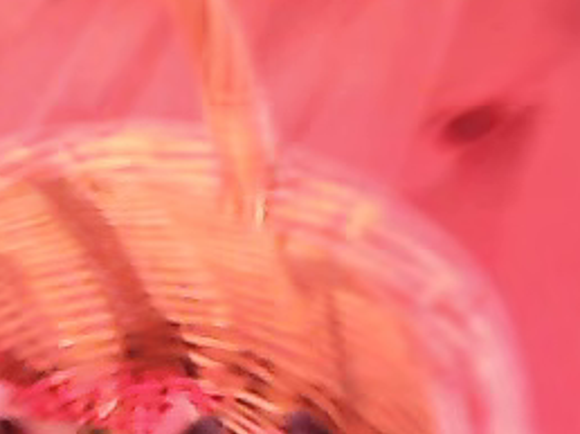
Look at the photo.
Of the spot at (403,172) and the spot at (178,21), which is a longer way from the camera? The spot at (178,21)
Camera distance of the spot at (365,160)? Use centimeters. 44.5 cm
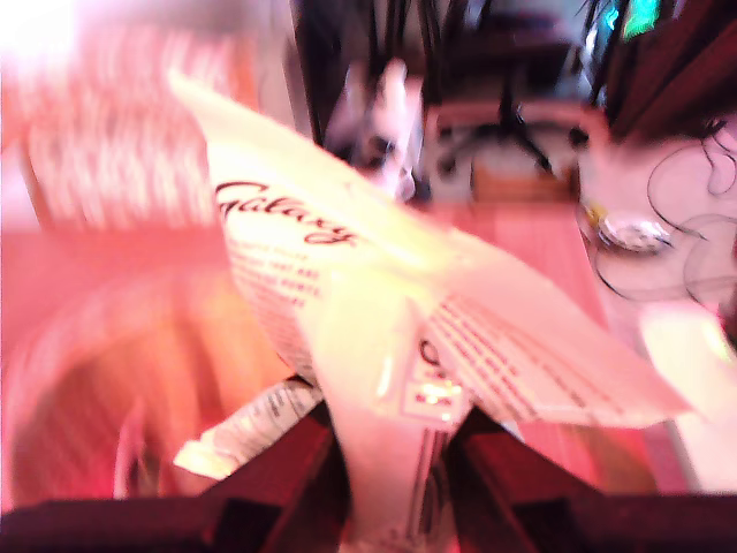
Of the spot at (409,245) and the spot at (647,327), which is a longer way from the camera? The spot at (647,327)
Camera distance of the pale crinkly bag near (380,300)? Use centimeters. 9.2 cm
